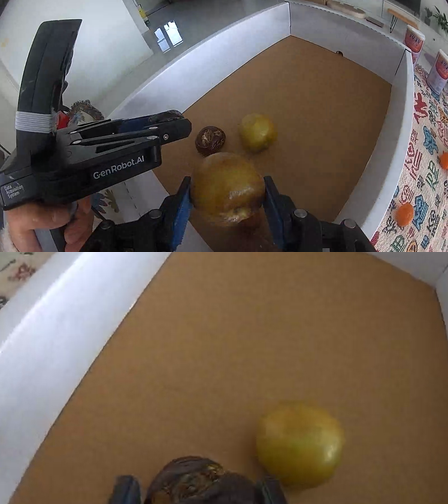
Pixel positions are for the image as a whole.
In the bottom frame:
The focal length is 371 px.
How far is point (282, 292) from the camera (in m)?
0.312
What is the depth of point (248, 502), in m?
0.107
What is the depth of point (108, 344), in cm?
25.3
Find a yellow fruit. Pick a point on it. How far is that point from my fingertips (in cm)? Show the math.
Where the fingertips would meet: pixel (193, 487), depth ≈ 13.1 cm
Yellow fruit: pixel (299, 444), depth ≈ 18.9 cm
Forward = object depth - fingertip depth = 18.9 - 13.1 = 5.8 cm
Right of the fingertips ≈ 5.6 cm
Down from the fingertips ≈ -0.6 cm
Straight-line distance = √(forward² + right² + down²) = √(5.8² + 5.6² + (-0.6)²) = 8.1 cm
